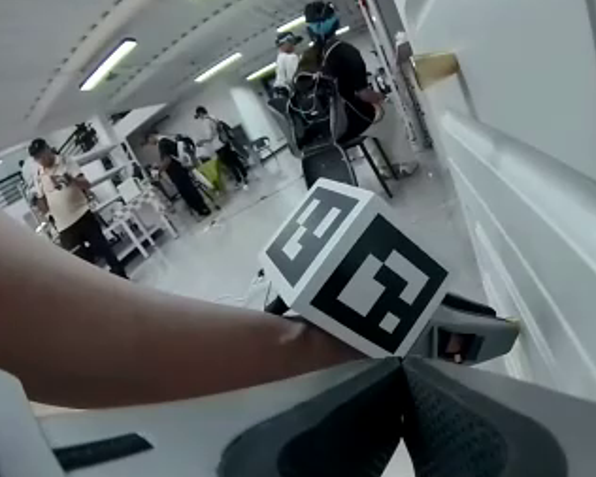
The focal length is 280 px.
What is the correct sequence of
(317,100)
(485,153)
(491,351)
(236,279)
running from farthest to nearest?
(236,279)
(317,100)
(491,351)
(485,153)

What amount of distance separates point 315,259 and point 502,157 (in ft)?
0.348

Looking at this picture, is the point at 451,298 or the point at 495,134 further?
the point at 451,298

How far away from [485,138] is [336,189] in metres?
0.096

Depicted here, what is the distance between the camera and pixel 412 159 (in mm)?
1846

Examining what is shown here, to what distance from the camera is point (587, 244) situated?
0.171 ft

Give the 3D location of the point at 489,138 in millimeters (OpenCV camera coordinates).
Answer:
(106, -59, 132)

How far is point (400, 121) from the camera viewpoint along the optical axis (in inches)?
68.81

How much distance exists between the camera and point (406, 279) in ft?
0.412

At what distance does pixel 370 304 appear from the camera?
12.6cm

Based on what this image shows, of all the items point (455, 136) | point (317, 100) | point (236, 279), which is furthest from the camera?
point (236, 279)

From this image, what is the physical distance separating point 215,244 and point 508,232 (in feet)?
9.080

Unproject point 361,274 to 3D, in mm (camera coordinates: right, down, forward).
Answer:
(27, 16, 124)

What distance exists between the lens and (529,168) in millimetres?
86

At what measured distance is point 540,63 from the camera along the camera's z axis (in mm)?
46

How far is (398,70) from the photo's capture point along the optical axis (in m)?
1.958

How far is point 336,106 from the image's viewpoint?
137.7 centimetres

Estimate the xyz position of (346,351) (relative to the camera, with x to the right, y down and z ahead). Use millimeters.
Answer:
(26, 68, 167)

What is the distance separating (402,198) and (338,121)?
56.4cm

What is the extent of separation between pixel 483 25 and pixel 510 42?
0.82 inches

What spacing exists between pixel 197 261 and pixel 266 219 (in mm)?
718

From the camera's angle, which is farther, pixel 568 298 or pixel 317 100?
pixel 317 100

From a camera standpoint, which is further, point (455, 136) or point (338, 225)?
point (455, 136)
